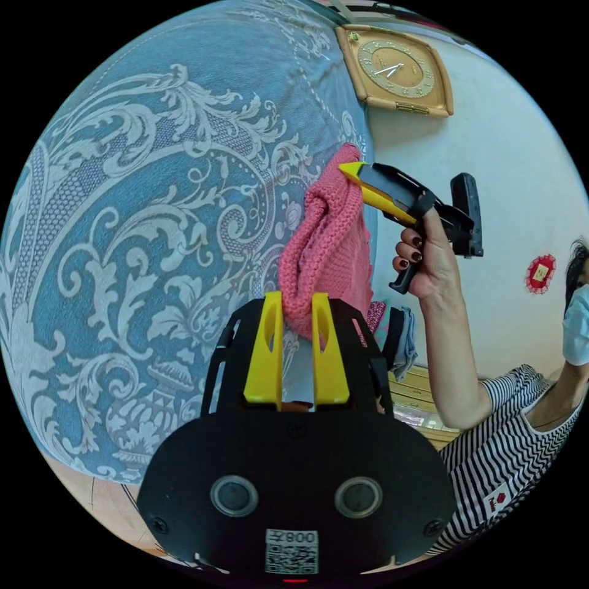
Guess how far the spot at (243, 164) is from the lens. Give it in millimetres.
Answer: I'd say 139 millimetres.
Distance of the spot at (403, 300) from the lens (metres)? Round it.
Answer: Looks like 1.31 metres.
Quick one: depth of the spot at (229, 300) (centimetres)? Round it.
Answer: Around 17 centimetres.
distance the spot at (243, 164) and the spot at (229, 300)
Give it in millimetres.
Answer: They're about 144 millimetres apart.
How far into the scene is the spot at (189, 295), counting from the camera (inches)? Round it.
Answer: 5 inches or so.
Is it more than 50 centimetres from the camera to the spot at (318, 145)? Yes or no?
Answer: no
